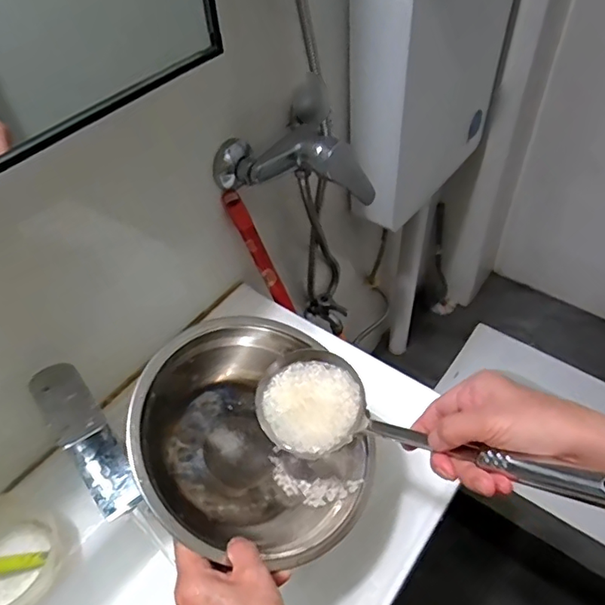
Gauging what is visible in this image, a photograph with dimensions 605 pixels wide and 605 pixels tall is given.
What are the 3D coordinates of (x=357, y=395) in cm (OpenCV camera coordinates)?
(4.8, 8.1, 46.2)

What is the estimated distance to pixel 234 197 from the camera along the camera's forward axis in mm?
683

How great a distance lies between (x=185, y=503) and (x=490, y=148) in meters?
1.080

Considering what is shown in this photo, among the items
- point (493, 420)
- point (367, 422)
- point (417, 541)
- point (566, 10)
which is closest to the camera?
point (493, 420)

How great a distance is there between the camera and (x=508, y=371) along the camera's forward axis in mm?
1451

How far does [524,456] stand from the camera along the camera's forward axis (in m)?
0.325

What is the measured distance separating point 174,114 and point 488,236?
0.985m

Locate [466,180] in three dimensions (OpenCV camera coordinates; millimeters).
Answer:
(400, -296, 1299)

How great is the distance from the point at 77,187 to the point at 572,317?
1351 mm

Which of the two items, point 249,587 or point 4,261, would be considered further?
point 4,261

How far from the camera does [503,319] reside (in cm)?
150.7

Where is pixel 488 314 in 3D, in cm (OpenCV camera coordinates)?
(53.1, 3.5, 150.7)

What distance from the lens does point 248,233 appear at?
0.710 metres

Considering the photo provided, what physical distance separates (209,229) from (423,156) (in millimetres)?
460

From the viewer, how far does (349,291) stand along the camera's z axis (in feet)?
4.091

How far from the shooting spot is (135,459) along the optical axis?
1.304ft

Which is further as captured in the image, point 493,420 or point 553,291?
point 553,291

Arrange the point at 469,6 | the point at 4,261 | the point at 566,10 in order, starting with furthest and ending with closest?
the point at 566,10 > the point at 469,6 > the point at 4,261

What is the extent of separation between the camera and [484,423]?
33.2cm

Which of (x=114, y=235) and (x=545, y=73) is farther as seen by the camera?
(x=545, y=73)

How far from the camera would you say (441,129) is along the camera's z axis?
997mm

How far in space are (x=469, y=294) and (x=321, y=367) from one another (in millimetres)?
1164

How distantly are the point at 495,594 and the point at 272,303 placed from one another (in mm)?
886
